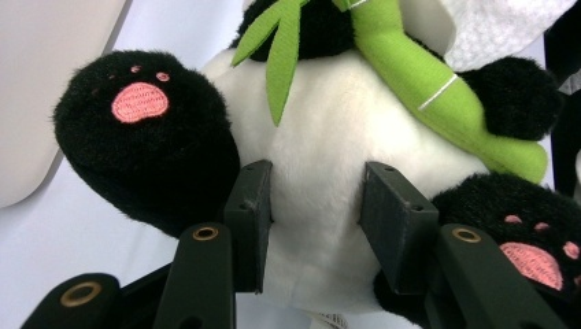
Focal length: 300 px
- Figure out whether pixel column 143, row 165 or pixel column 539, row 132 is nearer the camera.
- pixel column 143, row 165
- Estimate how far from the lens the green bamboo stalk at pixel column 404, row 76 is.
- about 11.1 centimeters
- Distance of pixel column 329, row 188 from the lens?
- about 9.4 centimeters
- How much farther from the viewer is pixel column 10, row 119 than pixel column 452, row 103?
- about 6.8 centimeters
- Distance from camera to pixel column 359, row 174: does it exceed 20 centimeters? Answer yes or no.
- no
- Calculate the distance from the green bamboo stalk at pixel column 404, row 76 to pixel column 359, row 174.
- about 4.5 centimeters
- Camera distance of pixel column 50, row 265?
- about 19.3 centimeters
